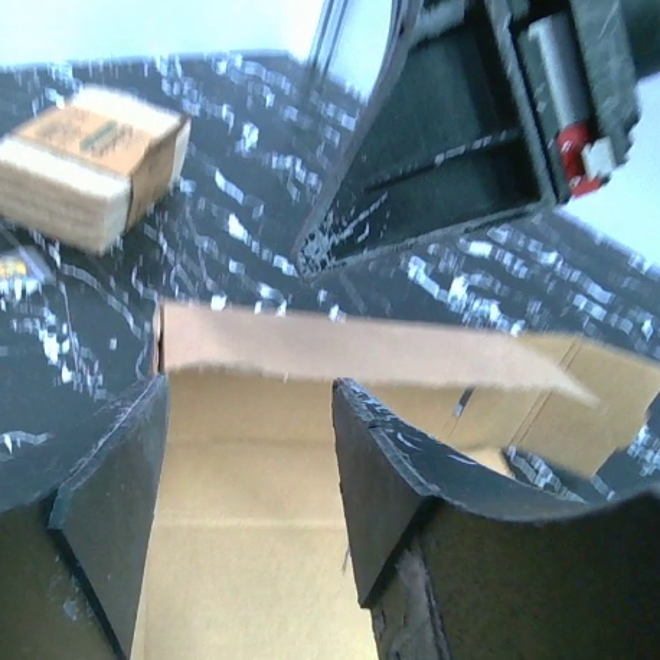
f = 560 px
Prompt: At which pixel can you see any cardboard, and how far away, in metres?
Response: <239, 546>, 0.270 m

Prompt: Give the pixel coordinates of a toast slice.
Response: There isn't a toast slice in this view.

